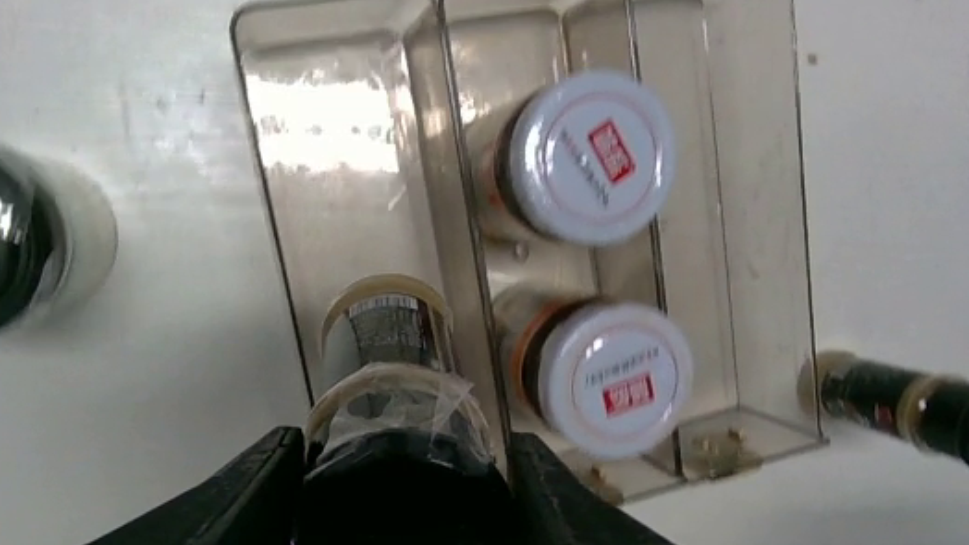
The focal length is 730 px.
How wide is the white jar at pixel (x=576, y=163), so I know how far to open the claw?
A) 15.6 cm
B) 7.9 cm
B
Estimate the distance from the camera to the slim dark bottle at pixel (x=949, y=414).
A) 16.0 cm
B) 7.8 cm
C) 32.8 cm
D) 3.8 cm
C
